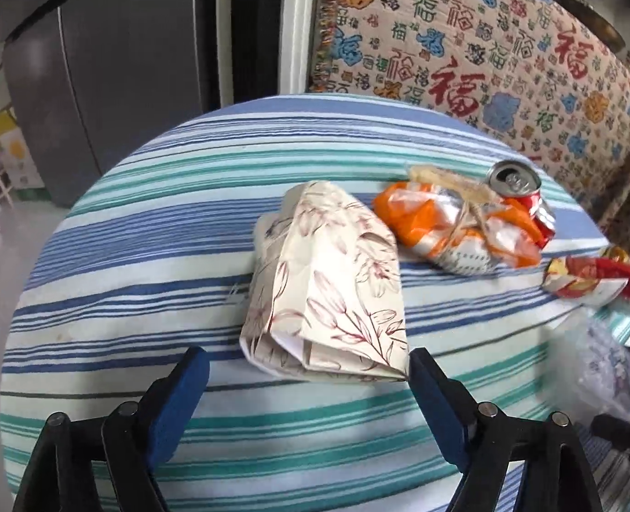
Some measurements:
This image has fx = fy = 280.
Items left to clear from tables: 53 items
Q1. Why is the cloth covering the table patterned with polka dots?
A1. The cloth on the table actually has stripes, not polka dots.

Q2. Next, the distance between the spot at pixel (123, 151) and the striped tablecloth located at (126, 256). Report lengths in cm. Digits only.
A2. 71.8

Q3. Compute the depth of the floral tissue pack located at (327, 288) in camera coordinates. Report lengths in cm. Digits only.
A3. 10.3

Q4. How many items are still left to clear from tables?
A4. There are 53 items left to clear.

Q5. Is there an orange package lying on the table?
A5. Yes, there is.

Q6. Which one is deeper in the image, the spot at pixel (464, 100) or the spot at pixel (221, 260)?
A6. spot at pixel (464, 100)

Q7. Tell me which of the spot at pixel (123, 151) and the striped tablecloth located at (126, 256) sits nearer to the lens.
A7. striped tablecloth located at (126, 256)

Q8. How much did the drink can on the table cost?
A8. I can't tell from the photo.

